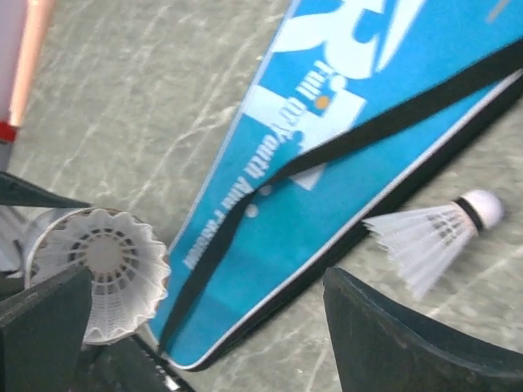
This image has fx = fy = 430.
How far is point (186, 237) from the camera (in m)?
0.431
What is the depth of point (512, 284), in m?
0.279
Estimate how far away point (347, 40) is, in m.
0.344
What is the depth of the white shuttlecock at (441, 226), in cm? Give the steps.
True span ≈ 7.7 cm
Edges: (391, 260), (491, 193)
Apparent span = √((491 - 391)² + (260 - 193)²) = 120 px
Distance = focal length × true span / apparent span = 430 × 7.7 / 120 = 27.6 cm
